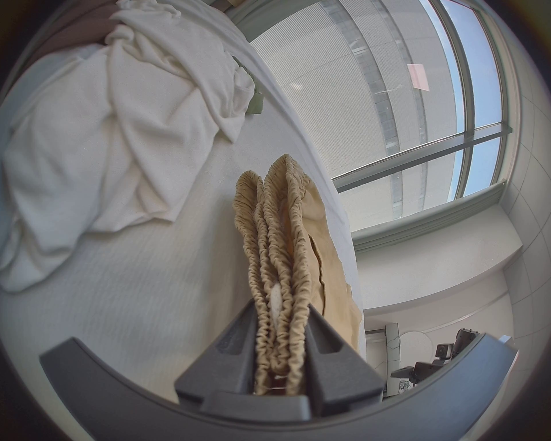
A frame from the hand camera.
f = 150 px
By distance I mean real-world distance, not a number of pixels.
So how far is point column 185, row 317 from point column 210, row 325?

0.02 m

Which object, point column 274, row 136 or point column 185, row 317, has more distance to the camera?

point column 274, row 136

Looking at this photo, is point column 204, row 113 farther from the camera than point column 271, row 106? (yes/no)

no

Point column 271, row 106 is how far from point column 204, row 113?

0.34 m

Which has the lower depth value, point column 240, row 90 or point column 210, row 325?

point column 210, row 325

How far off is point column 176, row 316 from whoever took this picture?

0.07 m

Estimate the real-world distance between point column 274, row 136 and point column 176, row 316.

0.31 m

